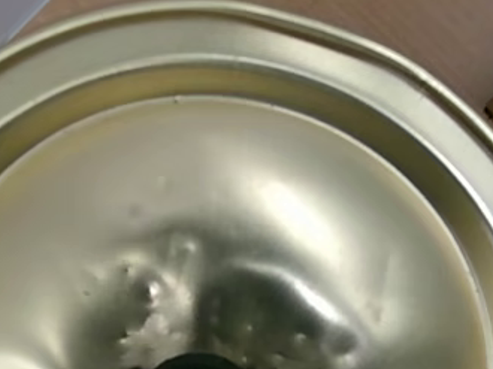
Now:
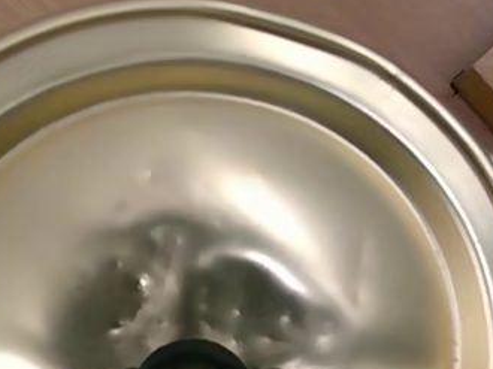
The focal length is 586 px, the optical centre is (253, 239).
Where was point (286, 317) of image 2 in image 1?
[301, 334]
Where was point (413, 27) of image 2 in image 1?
[445, 53]
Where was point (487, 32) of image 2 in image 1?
out of view
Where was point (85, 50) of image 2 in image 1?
[109, 64]
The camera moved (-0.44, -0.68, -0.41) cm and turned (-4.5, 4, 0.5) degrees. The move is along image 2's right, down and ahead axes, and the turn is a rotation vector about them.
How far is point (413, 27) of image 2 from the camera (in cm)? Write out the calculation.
Same point in image 1: (445, 53)
Lens distortion: small
With the camera's turn undone = (445, 53) rotated by (4.5, -4, -0.5) degrees = (404, 4)
Disparity in y = 4 - 27 = -23 px
Pixels from centre = 4 - 239 = -235 px
Depth = (focal length * move down - pixels from centre * move ahead) / disparity = (586 * (-0.68) - (-235) * (-0.41)) / (-23) = (-398.48 - 96.35) / (-23) = -494.83 / (-23) = 21.5 cm
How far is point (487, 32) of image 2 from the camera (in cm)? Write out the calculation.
Same point in image 1: out of view, so can't triangulate
Depth: about 20.7 cm
